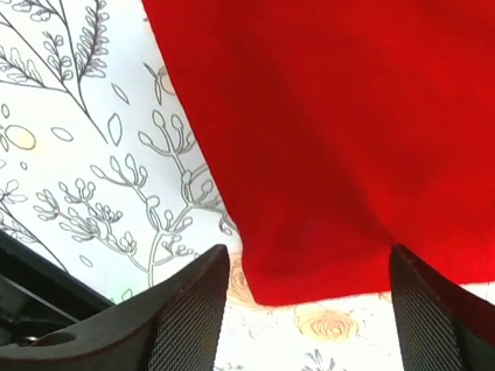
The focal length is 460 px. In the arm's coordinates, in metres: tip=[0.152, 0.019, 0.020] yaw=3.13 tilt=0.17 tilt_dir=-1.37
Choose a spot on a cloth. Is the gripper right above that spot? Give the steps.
Cloth: at (453, 84)
Going straight down, the gripper lands at: (309, 227)
Offset right in the picture ≈ 0.038 m
Offset up in the picture ≈ 0.055 m
Picture right, in the arm's axes = (cos(yaw), sin(yaw)) = (cos(3.13), sin(3.13)) = (-1.000, 0.012)
Picture up, in the arm's axes = (-sin(yaw), cos(yaw)) = (-0.012, -1.000)
Move = offset right × picture right + offset up × picture up = 0.038 × (-1.000, 0.012) + 0.055 × (-0.012, -1.000) = (-0.039, -0.055) m
New position = tip + move = (0.152, 0.019) + (-0.039, -0.055) = (0.113, -0.036) m
Length of the move = √((-0.039)² + (-0.055)²) = 0.067 m
Lined up (within 0.02 m)? 0.067 ≥ 0.02, so no
